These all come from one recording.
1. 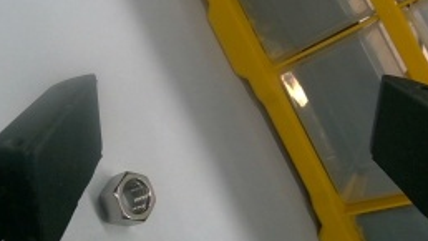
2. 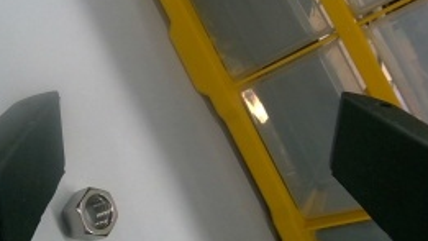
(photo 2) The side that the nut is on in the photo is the left.
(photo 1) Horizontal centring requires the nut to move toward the right.
